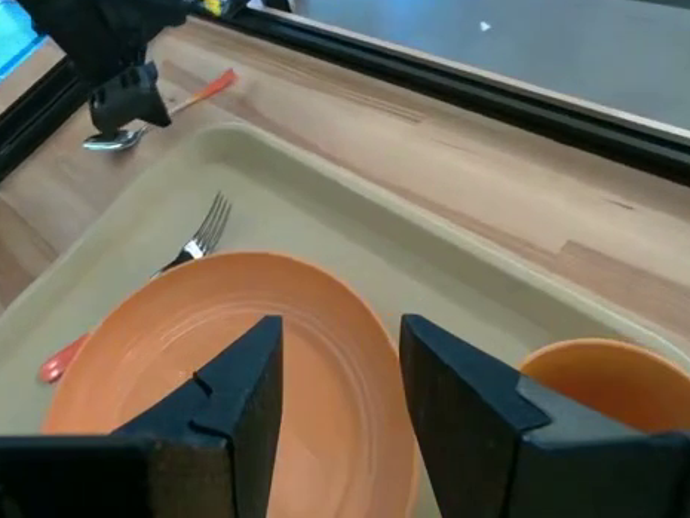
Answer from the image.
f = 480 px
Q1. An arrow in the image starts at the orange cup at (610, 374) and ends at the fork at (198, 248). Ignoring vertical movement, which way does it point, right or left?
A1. Left.

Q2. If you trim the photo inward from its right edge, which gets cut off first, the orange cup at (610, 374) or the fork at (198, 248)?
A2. The orange cup.

